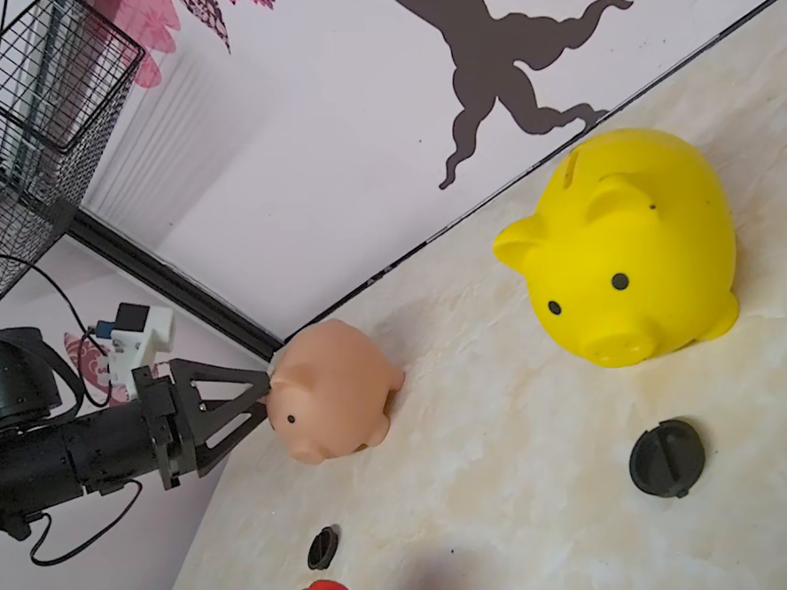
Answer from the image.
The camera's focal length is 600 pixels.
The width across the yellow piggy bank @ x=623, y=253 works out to ten centimetres.
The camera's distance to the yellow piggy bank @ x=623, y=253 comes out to twenty-seven centimetres.
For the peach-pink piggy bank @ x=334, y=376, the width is ten centimetres.
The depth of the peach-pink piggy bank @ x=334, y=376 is fifty-one centimetres.
